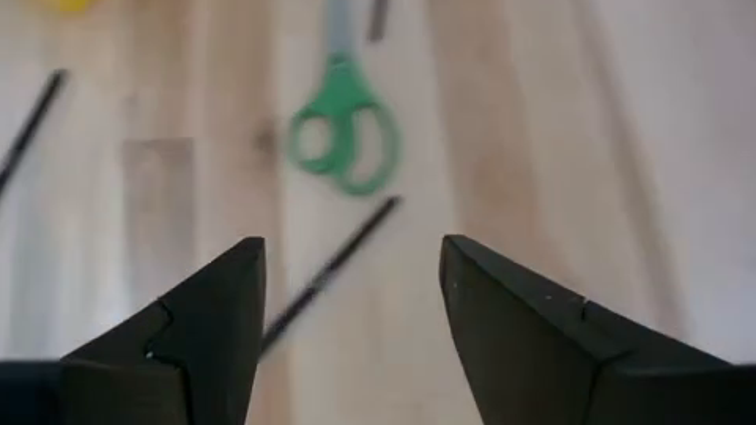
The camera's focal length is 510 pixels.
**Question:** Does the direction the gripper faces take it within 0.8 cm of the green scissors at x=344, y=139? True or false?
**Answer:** false

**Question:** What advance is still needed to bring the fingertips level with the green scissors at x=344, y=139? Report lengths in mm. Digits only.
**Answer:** 162

